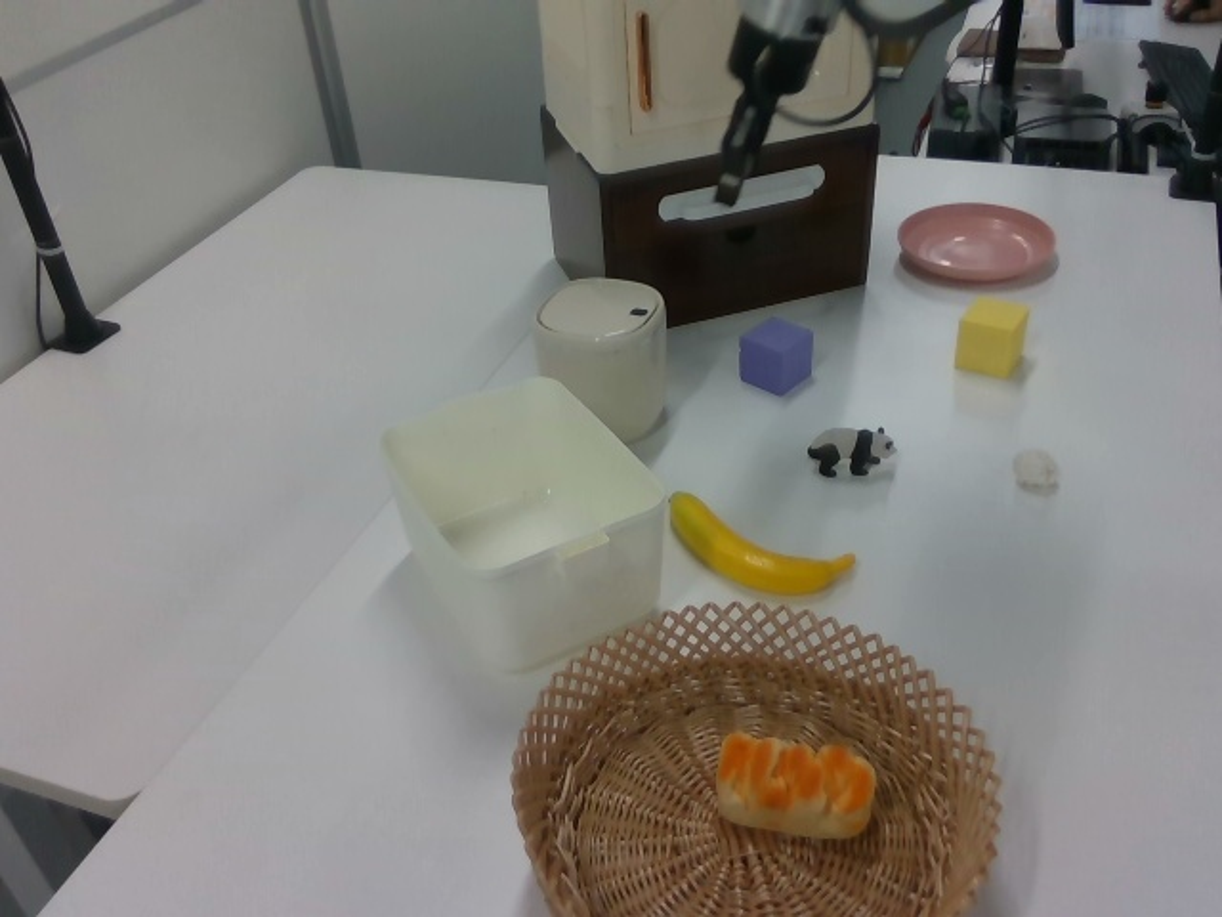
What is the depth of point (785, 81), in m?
1.003
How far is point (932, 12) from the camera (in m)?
0.838
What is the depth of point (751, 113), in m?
1.023
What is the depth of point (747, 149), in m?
1.021
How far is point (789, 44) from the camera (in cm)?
98.7
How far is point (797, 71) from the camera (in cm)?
100.1
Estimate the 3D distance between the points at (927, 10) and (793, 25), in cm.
15.0
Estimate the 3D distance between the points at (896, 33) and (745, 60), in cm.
17.0
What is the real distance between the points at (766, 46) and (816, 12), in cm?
5.2
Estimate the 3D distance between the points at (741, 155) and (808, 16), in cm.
13.0
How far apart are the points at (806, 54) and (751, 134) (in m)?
0.086
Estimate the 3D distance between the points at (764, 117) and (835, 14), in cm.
10.8
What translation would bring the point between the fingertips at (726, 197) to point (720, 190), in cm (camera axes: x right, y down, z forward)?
-0.7, -0.3, -1.9
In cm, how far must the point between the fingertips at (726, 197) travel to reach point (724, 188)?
2.3
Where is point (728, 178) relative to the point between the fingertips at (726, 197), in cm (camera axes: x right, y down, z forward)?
-0.1, -1.1, -2.9
